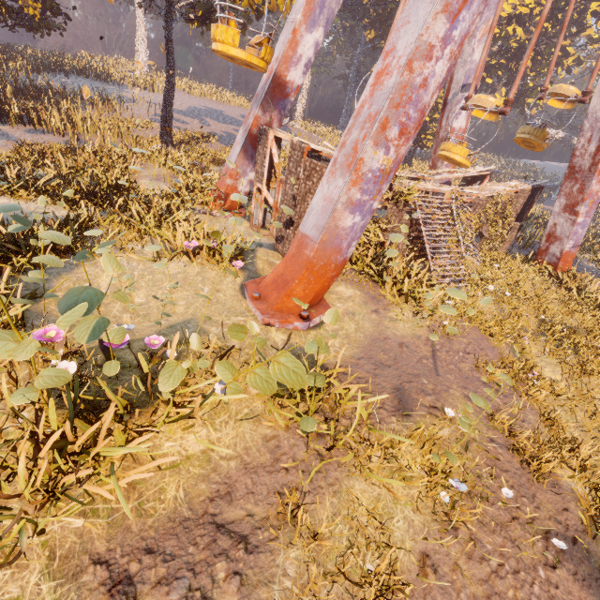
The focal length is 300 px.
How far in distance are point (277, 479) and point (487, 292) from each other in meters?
11.3

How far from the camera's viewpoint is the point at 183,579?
3.47 m

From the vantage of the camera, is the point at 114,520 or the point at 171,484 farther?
the point at 171,484

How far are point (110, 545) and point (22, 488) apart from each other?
1194mm

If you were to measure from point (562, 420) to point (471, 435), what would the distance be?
311 cm

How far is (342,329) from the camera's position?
28.3 ft

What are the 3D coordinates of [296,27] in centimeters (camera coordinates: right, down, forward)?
(-12, -1030, 1134)

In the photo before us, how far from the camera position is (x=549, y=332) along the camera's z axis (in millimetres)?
10734

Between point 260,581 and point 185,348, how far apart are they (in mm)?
3944

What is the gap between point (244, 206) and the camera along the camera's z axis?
1512 centimetres

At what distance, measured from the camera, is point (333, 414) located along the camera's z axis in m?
5.52

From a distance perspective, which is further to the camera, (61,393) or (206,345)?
(206,345)

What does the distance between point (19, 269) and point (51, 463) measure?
6372mm

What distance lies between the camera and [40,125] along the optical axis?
18375 mm

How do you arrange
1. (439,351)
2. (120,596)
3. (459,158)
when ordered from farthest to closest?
(459,158)
(439,351)
(120,596)

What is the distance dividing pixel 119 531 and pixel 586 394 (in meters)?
11.1

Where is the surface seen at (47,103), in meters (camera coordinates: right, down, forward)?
(-18.55, -14.42, 22.03)

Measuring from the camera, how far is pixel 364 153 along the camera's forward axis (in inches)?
279

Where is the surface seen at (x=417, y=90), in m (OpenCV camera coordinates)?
(2.64, -4.70, 6.73)

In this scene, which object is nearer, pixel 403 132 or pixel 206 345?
pixel 206 345

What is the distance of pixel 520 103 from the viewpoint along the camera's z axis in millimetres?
34000

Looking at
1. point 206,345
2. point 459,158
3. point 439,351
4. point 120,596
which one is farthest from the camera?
point 459,158

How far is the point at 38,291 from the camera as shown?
7305 mm
